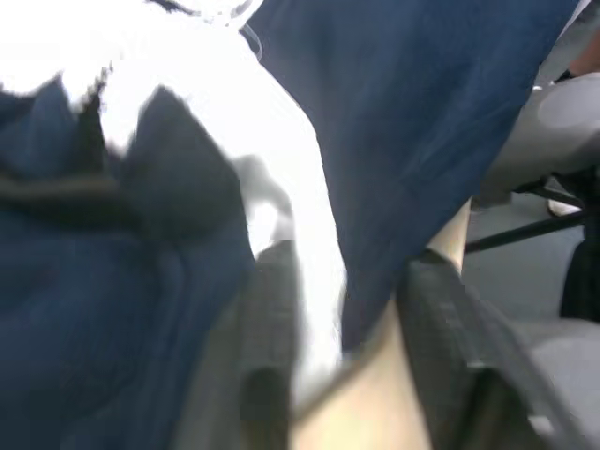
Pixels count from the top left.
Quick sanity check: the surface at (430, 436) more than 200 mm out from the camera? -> nope
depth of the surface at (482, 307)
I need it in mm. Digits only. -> 63
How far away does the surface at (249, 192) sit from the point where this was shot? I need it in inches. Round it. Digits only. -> 4
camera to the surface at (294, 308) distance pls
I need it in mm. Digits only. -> 75
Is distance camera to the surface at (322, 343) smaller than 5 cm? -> nope
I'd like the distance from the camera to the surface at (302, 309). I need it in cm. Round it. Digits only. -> 8
